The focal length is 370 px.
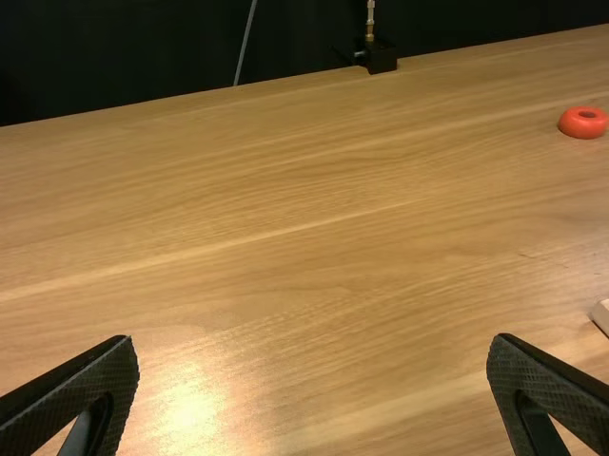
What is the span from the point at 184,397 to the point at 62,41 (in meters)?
0.597

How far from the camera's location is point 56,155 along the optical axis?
451 mm

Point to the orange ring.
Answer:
[576, 128]

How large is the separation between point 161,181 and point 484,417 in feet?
1.144

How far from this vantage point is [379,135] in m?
0.428

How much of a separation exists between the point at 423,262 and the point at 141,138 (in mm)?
379

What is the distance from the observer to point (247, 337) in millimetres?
244

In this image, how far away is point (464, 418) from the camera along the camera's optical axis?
0.196 metres

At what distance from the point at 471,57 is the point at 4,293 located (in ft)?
2.203

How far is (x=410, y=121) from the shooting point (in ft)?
1.469

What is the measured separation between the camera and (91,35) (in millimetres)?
565

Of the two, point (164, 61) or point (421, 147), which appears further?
point (164, 61)

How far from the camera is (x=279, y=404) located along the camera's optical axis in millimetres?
210

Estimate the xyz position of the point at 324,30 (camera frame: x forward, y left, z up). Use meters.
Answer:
(0.663, -0.029, 0.351)

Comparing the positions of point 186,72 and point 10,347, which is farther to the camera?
point 186,72

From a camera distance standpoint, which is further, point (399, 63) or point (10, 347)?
point (399, 63)

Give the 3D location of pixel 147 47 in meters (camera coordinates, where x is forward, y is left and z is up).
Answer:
(0.592, 0.257, 0.287)

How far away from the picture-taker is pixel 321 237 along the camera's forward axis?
310mm
